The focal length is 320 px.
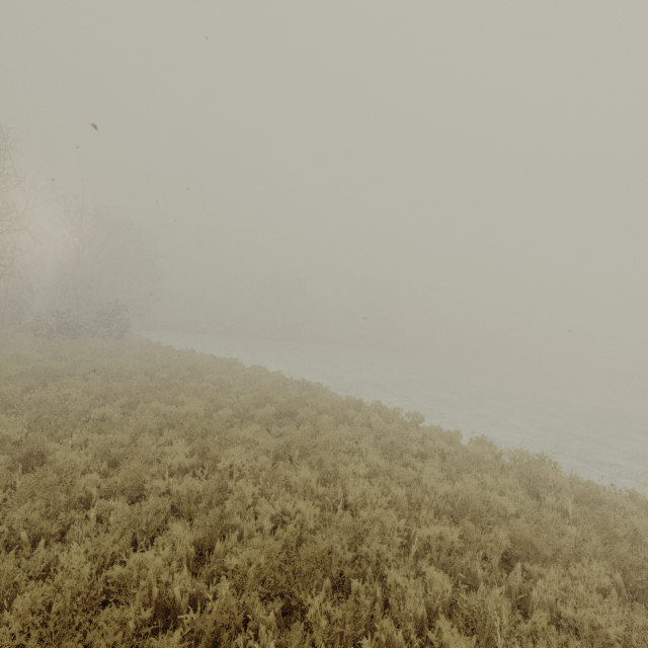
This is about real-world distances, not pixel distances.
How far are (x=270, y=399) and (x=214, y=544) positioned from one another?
724cm

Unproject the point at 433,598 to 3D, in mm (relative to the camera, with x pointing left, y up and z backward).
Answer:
(-1224, -3062, -3609)

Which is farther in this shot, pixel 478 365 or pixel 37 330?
pixel 478 365

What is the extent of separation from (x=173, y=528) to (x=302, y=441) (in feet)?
11.1

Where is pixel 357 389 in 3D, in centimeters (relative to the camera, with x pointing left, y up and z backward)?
(-192, -370, -1834)

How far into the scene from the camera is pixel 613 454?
10977 mm

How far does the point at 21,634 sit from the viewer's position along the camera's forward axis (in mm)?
2770

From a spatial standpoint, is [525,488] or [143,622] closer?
[143,622]

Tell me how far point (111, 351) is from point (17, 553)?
17463 mm

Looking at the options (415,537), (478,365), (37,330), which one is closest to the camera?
(415,537)

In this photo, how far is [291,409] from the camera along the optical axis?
10.3 metres

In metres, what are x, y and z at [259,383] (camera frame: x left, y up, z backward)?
(2.93, -2.70, -14.78)

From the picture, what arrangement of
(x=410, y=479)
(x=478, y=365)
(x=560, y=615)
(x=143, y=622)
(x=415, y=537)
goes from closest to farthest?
(x=143, y=622), (x=560, y=615), (x=415, y=537), (x=410, y=479), (x=478, y=365)

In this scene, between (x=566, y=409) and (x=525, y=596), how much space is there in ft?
60.9

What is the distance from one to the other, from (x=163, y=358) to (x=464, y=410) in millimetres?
17075

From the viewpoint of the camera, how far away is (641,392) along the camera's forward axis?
33.4 m

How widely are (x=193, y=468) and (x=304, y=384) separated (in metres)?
8.77

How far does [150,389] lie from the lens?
11297 mm

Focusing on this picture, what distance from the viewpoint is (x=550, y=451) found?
10.7 m

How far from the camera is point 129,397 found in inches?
384

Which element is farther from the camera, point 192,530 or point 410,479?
point 410,479
